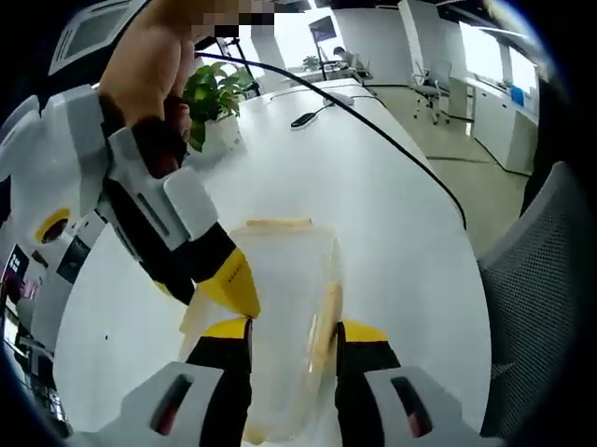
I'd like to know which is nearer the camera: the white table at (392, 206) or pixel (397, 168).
Should be the white table at (392, 206).

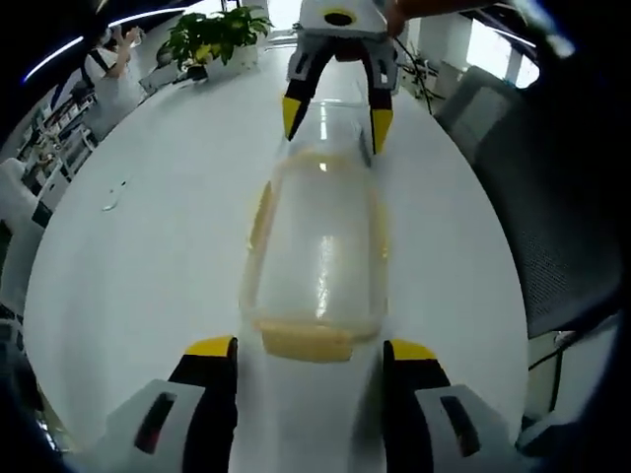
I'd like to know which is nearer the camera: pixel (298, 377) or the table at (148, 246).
Should be pixel (298, 377).

